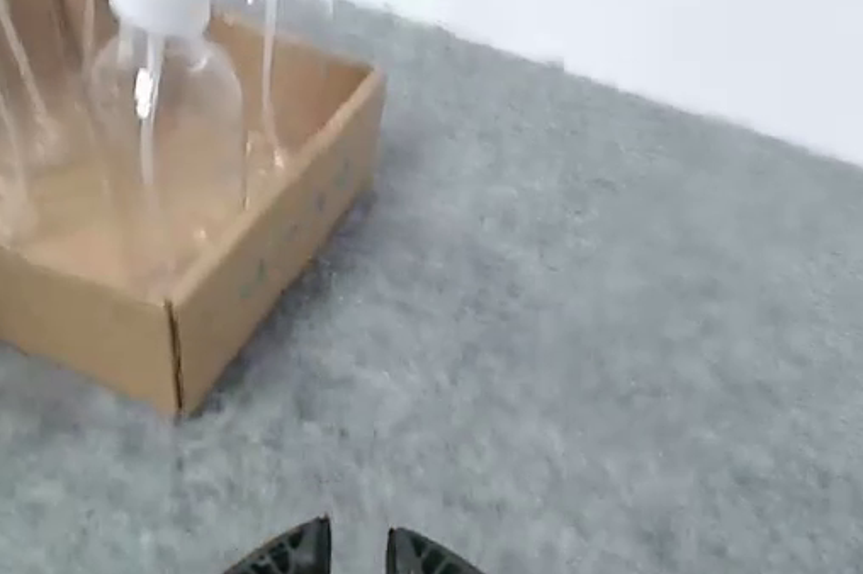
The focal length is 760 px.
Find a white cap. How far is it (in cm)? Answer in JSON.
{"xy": [157, 5], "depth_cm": 18.0}
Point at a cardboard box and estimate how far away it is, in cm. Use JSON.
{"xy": [55, 303], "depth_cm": 22.6}
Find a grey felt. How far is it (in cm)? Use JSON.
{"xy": [617, 343], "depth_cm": 30.4}
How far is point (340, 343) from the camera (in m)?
0.28
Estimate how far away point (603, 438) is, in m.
0.28
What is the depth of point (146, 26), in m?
0.18
